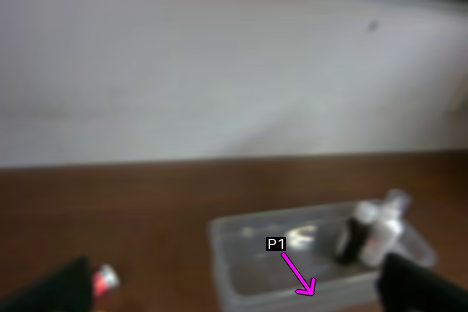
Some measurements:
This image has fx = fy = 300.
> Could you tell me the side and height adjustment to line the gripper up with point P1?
Right: 0.089 meters, then down: 0.227 meters.
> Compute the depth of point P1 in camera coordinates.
About 0.361 meters.
